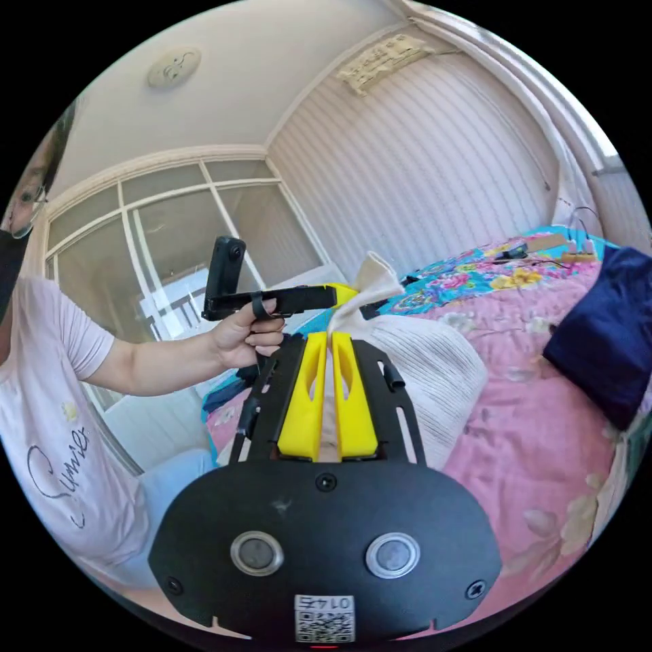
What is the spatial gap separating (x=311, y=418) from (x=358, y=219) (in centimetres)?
213.8

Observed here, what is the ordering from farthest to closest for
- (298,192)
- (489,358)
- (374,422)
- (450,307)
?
(298,192)
(450,307)
(489,358)
(374,422)

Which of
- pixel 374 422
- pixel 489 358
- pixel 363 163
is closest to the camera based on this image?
pixel 374 422

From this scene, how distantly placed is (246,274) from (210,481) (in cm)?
197.7

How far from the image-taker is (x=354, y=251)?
2028 mm

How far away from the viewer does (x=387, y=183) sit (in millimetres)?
1415

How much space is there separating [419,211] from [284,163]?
71.39 inches

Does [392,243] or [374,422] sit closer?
[374,422]

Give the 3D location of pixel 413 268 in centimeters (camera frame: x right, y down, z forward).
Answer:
(87.4, -63.0, 171.6)

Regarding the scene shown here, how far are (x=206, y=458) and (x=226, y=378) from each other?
843mm

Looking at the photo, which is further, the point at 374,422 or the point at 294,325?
the point at 294,325

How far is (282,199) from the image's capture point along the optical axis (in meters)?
2.076

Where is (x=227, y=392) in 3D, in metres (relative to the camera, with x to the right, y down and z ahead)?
(-0.581, 0.357, 1.016)

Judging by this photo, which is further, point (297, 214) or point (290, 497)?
point (297, 214)

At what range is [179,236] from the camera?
1.386m

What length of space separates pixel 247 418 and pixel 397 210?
2000 mm

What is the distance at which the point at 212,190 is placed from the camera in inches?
59.33

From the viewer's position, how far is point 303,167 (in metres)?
1.775

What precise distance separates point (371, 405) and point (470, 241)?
75.04 inches

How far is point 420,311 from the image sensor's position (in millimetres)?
752

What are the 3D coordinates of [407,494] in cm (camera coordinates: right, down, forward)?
(2.3, 4.5, 3.8)

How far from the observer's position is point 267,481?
0.141 ft

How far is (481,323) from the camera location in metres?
0.418
